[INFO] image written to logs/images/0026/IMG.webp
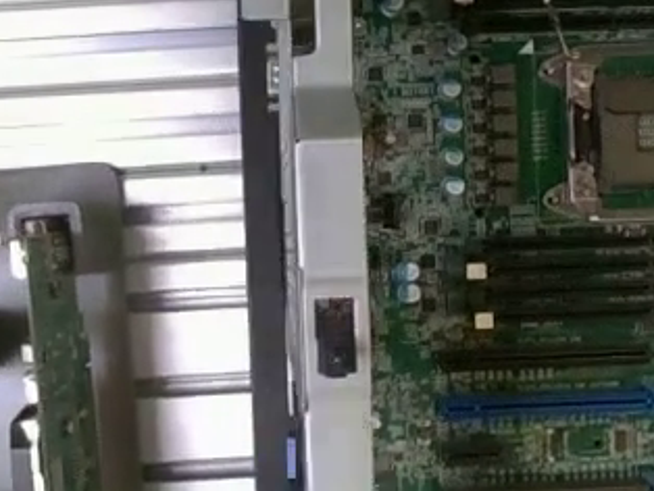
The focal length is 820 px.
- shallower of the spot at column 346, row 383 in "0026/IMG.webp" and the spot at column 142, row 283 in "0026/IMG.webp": the spot at column 346, row 383 in "0026/IMG.webp"
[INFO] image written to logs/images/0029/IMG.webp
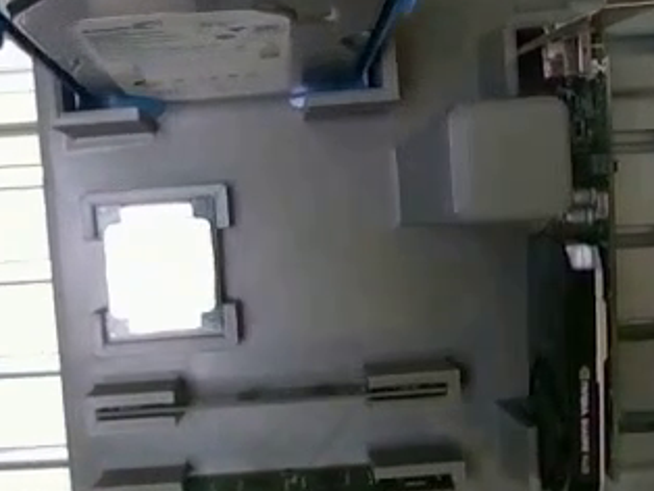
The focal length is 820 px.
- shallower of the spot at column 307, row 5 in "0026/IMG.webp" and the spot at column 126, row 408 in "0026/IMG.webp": the spot at column 307, row 5 in "0026/IMG.webp"
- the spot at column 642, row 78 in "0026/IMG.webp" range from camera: 36.7 centimetres
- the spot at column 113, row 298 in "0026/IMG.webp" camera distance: 36.8 centimetres
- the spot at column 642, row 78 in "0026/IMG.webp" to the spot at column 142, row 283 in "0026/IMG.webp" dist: 23.8 centimetres
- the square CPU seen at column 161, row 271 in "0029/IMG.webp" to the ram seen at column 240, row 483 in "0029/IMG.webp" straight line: 9.2 centimetres
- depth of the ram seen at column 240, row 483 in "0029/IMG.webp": 32.8 centimetres
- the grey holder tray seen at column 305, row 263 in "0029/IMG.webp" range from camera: 33.4 centimetres
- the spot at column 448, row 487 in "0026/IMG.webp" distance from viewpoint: 36.0 centimetres
